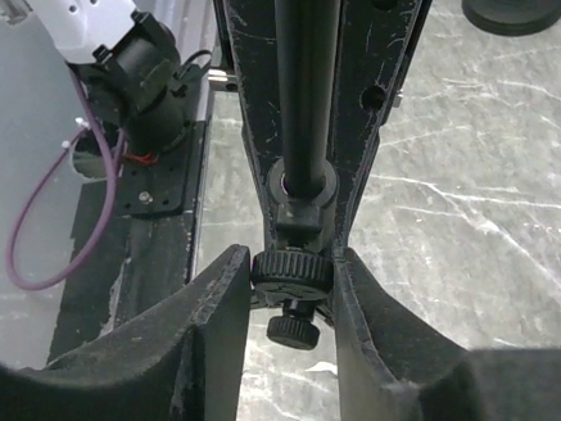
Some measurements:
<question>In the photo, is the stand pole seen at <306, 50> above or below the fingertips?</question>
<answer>Above.</answer>
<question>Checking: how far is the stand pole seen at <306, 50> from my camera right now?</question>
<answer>96 mm.</answer>
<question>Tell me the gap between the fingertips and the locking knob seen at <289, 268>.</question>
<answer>6 mm.</answer>
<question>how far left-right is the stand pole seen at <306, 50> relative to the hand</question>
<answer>Right 5 mm.</answer>
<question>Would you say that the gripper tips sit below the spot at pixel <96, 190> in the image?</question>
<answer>Yes.</answer>
